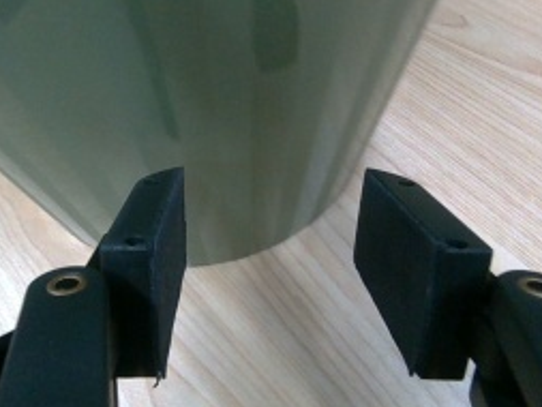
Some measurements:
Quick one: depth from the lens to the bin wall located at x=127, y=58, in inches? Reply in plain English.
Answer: The bin wall located at x=127, y=58 sits about 3.6 inches away.
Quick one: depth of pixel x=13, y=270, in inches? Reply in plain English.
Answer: Pixel x=13, y=270 sits about 7.0 inches away.
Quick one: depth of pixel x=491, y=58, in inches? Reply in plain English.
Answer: Pixel x=491, y=58 sits about 9.3 inches away.
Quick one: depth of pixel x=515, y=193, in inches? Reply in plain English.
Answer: Pixel x=515, y=193 sits about 7.8 inches away.
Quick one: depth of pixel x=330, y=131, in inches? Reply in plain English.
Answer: Pixel x=330, y=131 sits about 5.5 inches away.
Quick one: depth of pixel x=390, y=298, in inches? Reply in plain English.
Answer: Pixel x=390, y=298 sits about 3.6 inches away.
